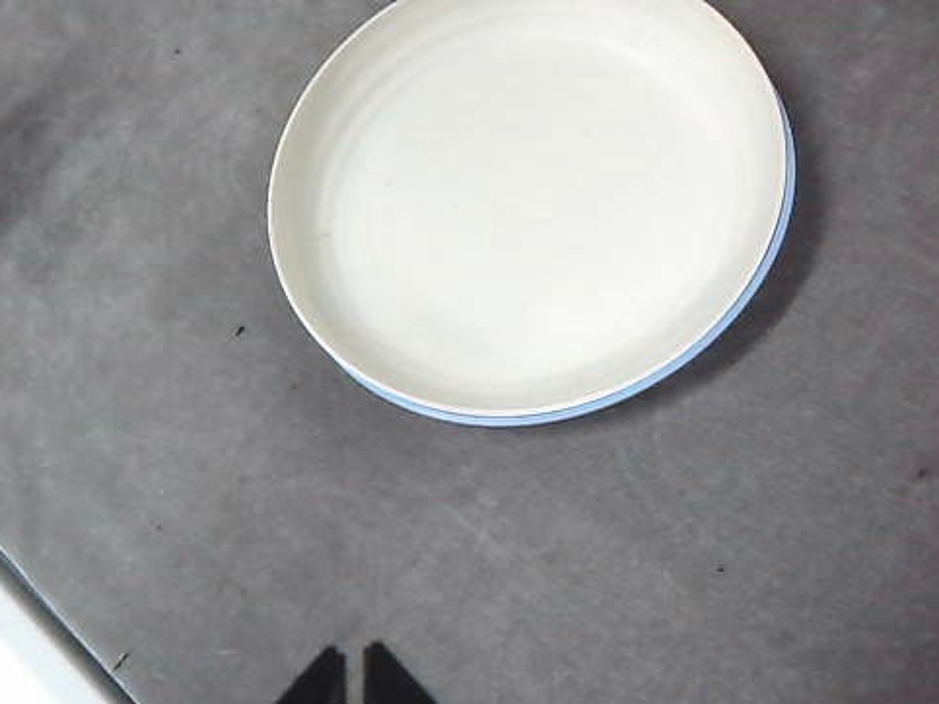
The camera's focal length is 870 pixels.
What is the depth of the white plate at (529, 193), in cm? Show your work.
Actual size ≈ 20.8 cm
Edge pixels: (267, 213), (792, 213)
Size in pixels = 792 − 267 = 525 px
Depth = focal length × actual size ÷ size in pixels = 870 × 20.8 ÷ 525 = 34.5 cm
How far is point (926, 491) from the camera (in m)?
0.293
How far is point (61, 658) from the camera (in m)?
0.382
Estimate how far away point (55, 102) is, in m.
0.496
